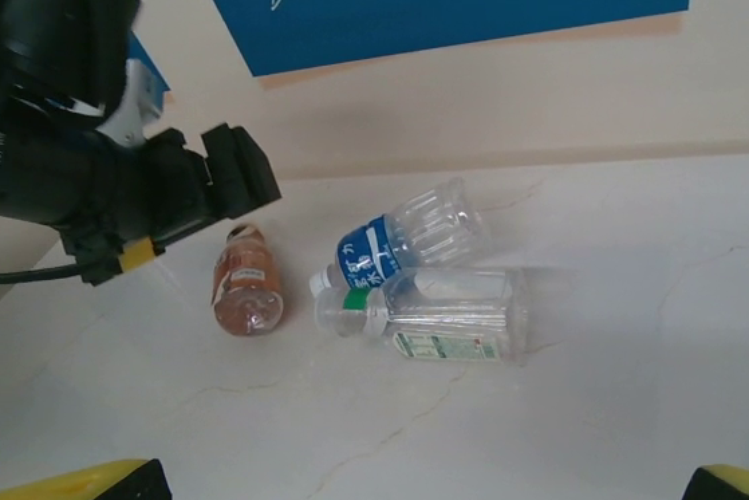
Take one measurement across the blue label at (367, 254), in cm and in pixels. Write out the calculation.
Real size ~ 4.5 cm
Opposite edges: (339, 264), (390, 247)
Size in the image = sqrt((390 - 339)**2 + (264 - 247)**2) = 54 px
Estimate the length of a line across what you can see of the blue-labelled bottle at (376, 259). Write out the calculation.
Real size ~ 15.5 cm
Opposite edges: (311, 290), (476, 212)
Size in the image = sqrt((476 - 311)**2 + (290 - 212)**2) = 183 px
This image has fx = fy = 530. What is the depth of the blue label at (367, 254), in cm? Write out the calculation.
Depth = focal length * real size / size in the image = 530 * 4.5 / 54 = 44.2 cm
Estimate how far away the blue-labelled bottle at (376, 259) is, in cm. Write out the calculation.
Depth = focal length * real size / size in the image = 530 * 15.5 / 183 = 44.9 cm
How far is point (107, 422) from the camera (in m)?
0.457
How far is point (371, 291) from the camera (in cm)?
40.4
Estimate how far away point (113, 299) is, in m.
0.584
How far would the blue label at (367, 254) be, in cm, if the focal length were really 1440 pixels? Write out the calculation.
Depth = focal length * real size / size in the image = 1440 * 4.5 / 54 = 120.0 cm
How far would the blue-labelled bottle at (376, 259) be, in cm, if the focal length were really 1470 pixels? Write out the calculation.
Depth = focal length * real size / size in the image = 1470 * 15.5 / 183 = 124.5 cm
